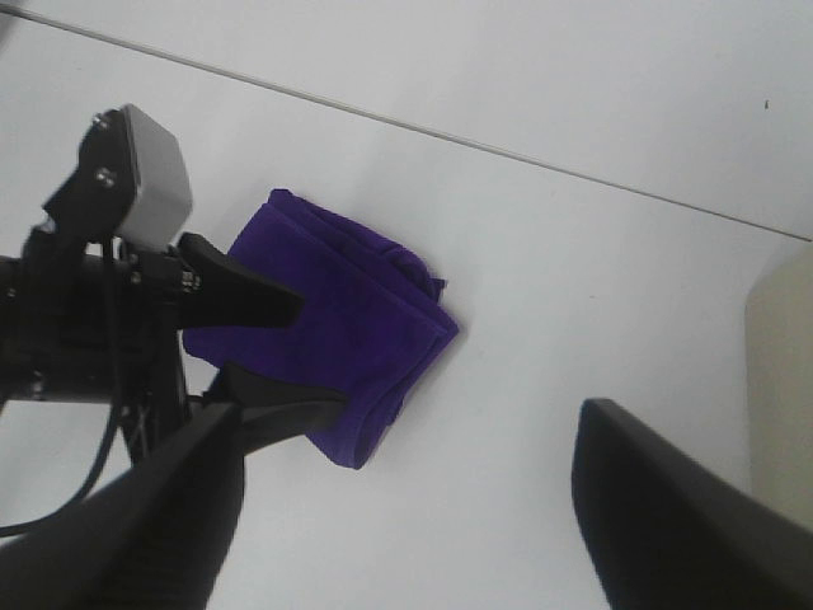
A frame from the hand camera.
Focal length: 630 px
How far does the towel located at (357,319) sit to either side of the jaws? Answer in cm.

left: 2.7 centimetres

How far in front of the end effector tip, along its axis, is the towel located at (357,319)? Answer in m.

0.286 metres

